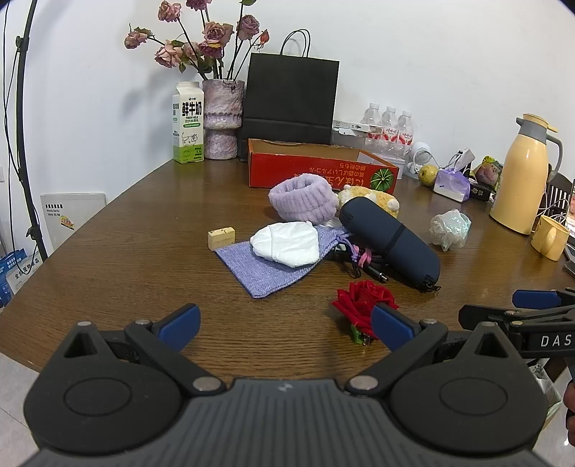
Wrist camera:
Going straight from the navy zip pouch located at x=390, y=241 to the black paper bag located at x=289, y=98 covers 57.4 cm.
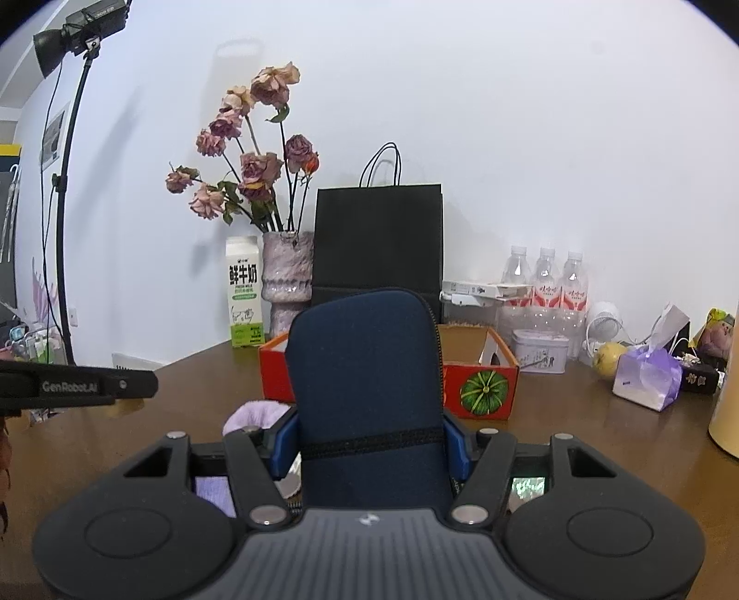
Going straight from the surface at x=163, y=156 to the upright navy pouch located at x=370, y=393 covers 115.0 cm.
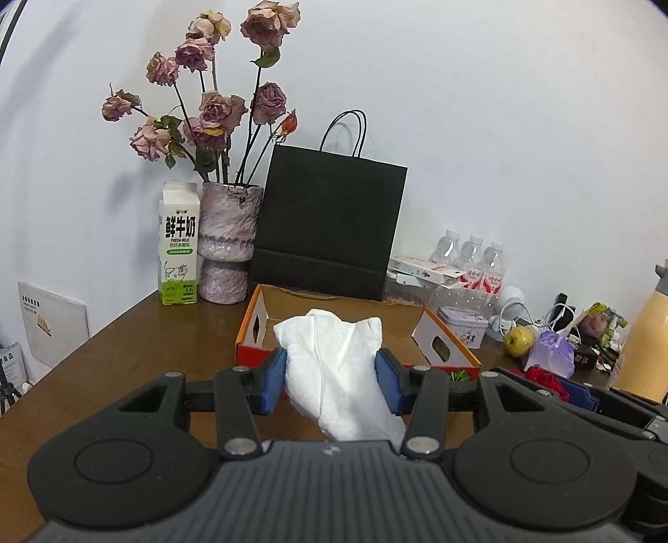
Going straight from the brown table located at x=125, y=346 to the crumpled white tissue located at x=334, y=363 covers 40.1 cm.
